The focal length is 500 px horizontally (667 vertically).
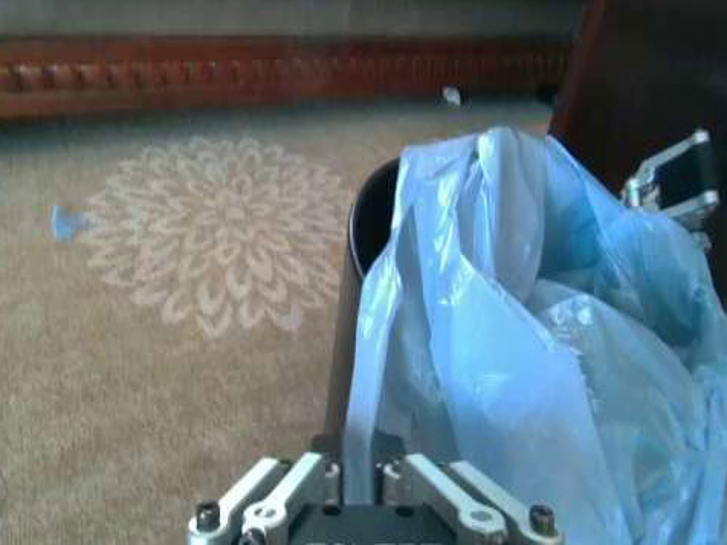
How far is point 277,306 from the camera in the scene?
25.92 inches

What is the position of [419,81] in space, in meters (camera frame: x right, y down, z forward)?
(0.117, -0.306, 1.078)

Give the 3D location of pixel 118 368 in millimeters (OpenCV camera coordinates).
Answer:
(-273, 80, 535)

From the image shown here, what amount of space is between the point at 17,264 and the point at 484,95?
1149 millimetres

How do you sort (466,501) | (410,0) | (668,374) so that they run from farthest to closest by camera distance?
(410,0), (668,374), (466,501)

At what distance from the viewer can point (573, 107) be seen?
793 millimetres

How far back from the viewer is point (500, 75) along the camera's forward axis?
1209 millimetres

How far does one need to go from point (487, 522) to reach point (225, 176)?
31.64 inches

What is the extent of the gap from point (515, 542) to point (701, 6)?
0.737 metres

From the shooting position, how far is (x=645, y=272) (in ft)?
1.111

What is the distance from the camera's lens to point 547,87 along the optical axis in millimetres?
1364

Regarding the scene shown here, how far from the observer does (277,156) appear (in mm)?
941

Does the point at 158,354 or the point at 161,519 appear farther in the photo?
the point at 158,354

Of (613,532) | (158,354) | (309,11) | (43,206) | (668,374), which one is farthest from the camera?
(309,11)

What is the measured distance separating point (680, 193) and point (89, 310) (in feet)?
1.976

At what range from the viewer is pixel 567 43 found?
131.6cm

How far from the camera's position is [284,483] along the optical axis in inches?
5.63

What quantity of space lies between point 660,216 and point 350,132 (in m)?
0.785

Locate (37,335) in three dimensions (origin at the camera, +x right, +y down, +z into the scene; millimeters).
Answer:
(-373, 54, 541)

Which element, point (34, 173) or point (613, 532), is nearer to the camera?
point (613, 532)

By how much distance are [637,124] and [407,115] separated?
550mm

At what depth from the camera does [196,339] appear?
1.925ft

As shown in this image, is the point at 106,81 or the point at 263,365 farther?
the point at 106,81
